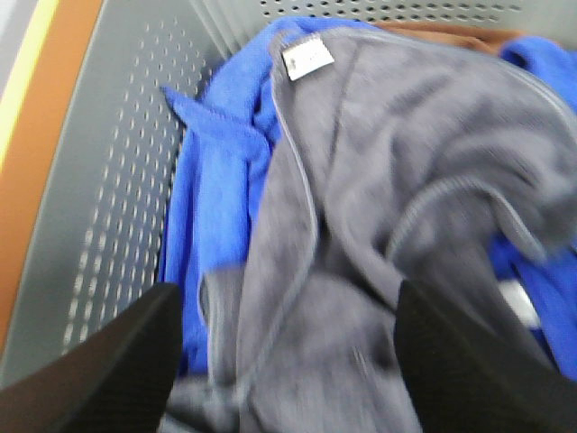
Sideways bump of the yellow strip at <19, 80> with the gripper: trailing edge is right or left, camera view?
Answer:
right
Which vertical edge of the frame is the closest one to the grey perforated basket at <93, 252>, right or left?
Answer:
left
